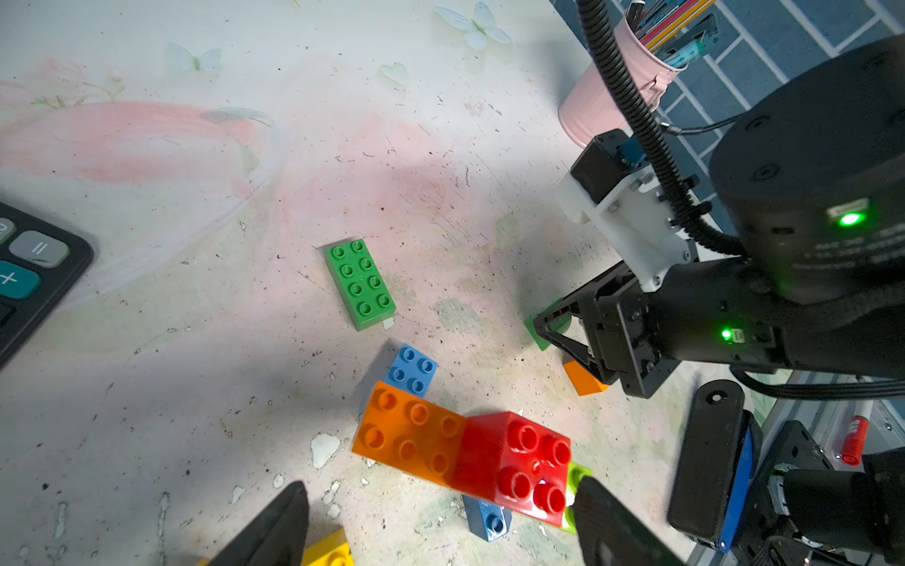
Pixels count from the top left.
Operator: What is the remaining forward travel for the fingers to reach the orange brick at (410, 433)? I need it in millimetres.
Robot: 44
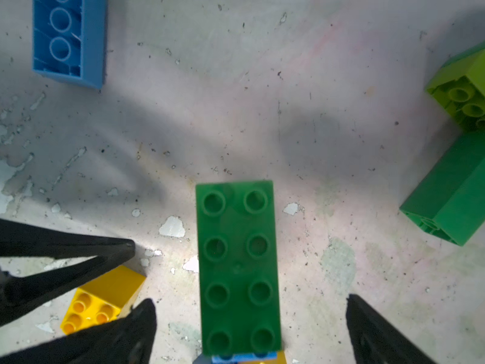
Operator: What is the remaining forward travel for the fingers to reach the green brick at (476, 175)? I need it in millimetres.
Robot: 70
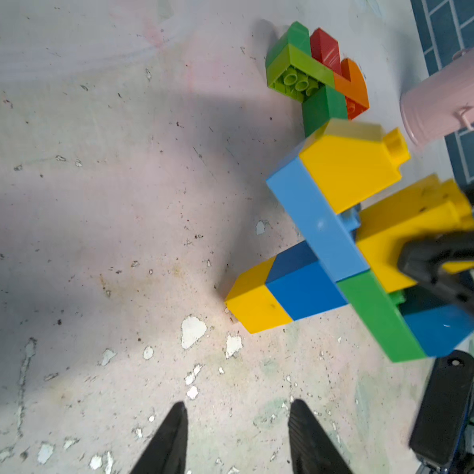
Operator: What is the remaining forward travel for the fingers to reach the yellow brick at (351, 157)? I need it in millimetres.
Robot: 51
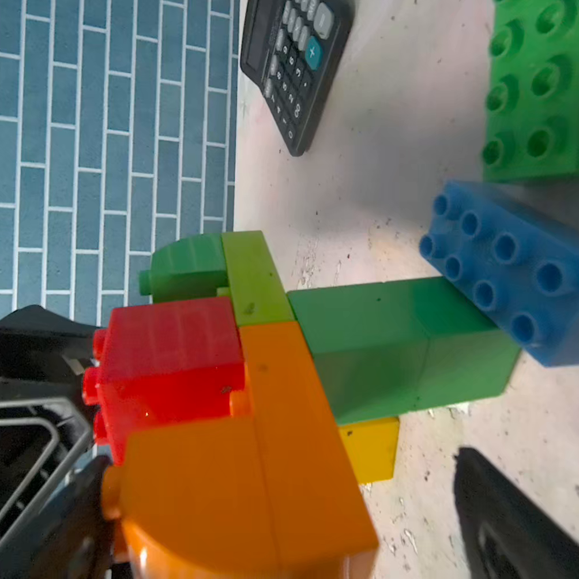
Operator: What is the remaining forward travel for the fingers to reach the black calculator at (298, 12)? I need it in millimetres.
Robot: 297
